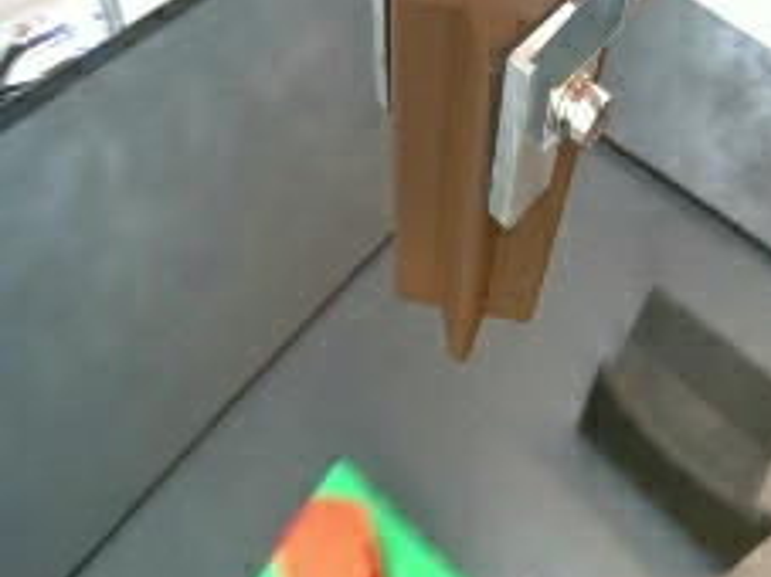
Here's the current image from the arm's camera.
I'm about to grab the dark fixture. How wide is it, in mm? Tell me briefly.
142 mm
